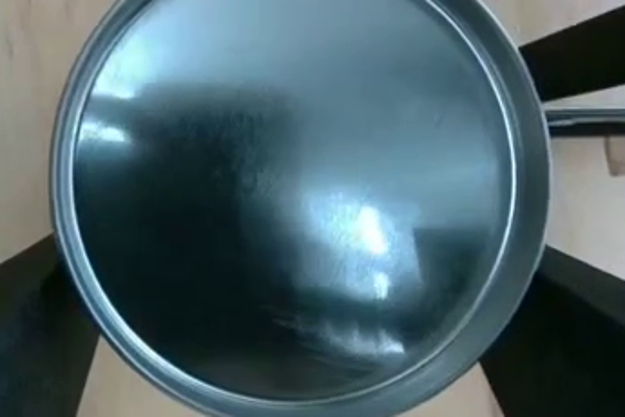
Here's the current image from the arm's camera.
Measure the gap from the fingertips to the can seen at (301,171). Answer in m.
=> Around 0.029m.
